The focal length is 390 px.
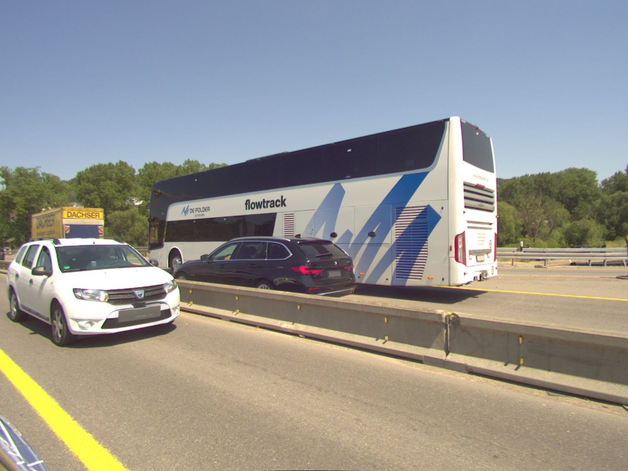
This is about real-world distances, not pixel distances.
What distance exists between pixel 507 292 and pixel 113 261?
30.3 ft

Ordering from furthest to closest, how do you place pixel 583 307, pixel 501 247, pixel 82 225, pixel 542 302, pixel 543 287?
pixel 82 225 → pixel 543 287 → pixel 501 247 → pixel 542 302 → pixel 583 307

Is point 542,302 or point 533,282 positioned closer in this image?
point 542,302

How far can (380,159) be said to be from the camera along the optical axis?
9.42 meters

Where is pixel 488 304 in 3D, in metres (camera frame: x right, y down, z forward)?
(3.66, 1.40, 8.19)

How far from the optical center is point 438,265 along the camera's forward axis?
27.4 ft

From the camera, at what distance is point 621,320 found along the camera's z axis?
6.38 meters

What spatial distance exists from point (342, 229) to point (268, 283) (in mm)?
3348

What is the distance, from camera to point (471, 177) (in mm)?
7983

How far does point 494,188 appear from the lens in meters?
8.99

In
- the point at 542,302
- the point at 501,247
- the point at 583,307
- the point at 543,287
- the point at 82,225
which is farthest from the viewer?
the point at 82,225

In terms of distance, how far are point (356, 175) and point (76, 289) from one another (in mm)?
6424

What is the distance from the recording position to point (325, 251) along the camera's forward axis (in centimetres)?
718

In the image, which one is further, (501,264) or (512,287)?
(512,287)

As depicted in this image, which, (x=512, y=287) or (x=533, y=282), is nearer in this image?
(x=512, y=287)

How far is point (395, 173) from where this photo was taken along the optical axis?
8962 millimetres

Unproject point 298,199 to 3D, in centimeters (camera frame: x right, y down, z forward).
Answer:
(-43, -100, 1105)

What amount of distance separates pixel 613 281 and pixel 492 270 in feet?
21.1

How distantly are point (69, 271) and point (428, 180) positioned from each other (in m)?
7.18

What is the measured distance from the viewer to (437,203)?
8337 mm

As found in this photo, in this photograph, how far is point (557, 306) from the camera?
25.3 ft

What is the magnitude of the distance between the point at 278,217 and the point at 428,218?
4626mm

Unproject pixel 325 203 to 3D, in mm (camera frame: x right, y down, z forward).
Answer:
(315, -823, 10407)
